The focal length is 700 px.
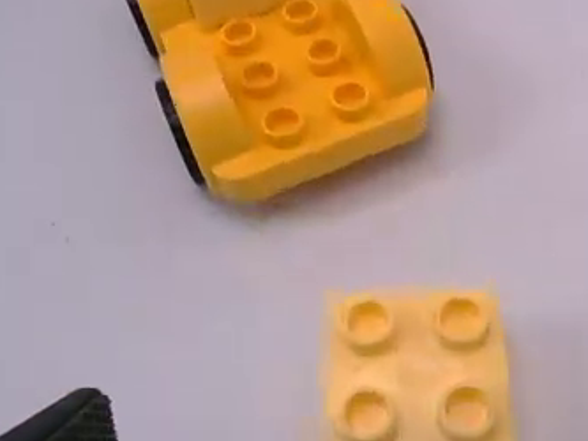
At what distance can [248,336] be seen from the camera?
0.15 metres

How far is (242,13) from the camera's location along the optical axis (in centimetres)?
17.3

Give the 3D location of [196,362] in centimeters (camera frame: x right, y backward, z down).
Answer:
(-2.0, -15.3, 3.0)

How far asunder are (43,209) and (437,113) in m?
0.10

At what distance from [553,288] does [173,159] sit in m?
0.10

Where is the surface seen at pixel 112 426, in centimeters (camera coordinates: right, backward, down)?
(-2.5, -10.3, 2.8)

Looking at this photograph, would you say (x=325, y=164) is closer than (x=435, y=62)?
Yes

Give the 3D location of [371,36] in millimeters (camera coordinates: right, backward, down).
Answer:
(18, -154, -42)

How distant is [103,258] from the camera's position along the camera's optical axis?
0.17 metres

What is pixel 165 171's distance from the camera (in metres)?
0.18

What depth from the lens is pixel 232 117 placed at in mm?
151

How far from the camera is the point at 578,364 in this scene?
0.14 meters

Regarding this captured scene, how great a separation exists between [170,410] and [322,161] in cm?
6.1

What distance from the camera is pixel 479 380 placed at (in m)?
0.11

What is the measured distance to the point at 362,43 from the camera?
156 mm

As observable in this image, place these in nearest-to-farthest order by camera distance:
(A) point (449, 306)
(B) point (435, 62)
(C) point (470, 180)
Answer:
(A) point (449, 306), (C) point (470, 180), (B) point (435, 62)

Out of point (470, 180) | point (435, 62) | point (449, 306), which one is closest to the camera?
point (449, 306)

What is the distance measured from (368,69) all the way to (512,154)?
4.3 cm

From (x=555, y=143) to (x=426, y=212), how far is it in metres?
0.04

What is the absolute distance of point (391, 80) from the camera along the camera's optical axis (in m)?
0.15

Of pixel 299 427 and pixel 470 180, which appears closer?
pixel 299 427

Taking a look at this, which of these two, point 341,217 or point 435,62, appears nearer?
point 341,217

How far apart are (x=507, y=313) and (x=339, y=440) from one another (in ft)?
0.17
